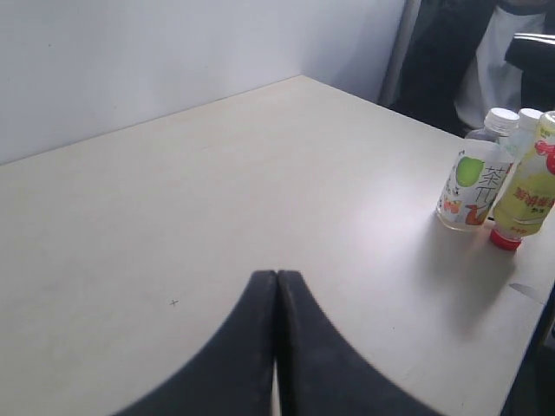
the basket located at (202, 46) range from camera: basket not visible
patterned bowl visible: NO
larger camera distance the spot at pixel (522, 395) or the table located at (218, 199): the table located at (218, 199)
farther object (the spot at pixel (85, 315) | the spot at pixel (372, 49)): the spot at pixel (372, 49)
